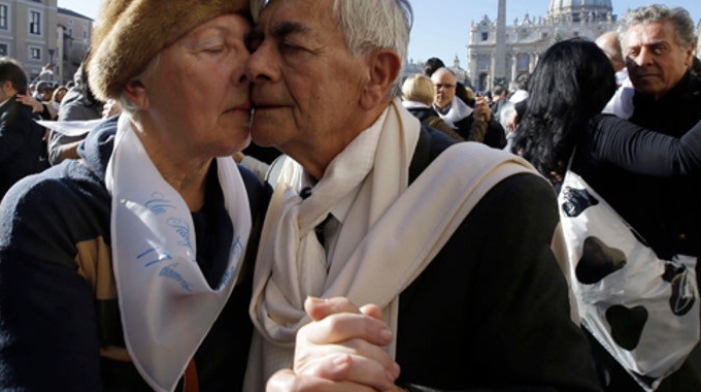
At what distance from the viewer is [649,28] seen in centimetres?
244

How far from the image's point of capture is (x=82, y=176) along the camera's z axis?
4.32ft

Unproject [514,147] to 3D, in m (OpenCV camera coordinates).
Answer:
(0.78, -0.23, 2.77)

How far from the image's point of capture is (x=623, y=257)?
2.23 m

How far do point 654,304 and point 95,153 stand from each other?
1982mm

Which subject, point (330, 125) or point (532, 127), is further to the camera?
point (532, 127)

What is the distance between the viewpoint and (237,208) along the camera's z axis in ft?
5.01

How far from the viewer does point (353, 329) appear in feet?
2.94

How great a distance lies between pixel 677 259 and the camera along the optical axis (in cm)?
225

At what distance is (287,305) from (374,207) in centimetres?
29

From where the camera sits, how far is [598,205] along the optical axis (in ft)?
7.67

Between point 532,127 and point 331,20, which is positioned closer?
point 331,20

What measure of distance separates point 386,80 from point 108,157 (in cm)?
72

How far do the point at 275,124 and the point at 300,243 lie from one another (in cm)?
32

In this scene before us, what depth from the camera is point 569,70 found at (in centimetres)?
249

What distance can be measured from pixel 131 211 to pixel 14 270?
25 cm

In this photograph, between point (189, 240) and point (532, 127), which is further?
point (532, 127)

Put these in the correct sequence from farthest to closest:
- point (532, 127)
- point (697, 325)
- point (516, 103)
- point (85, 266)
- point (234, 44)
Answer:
point (516, 103), point (532, 127), point (697, 325), point (234, 44), point (85, 266)

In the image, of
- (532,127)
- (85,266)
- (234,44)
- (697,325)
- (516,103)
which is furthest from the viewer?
(516,103)

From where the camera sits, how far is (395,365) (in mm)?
967

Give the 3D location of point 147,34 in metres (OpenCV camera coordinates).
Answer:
(-0.47, -0.37, 1.33)

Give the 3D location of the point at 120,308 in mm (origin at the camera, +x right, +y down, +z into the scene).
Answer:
(-489, 239, 1238)

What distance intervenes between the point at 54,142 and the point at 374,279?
2540 mm
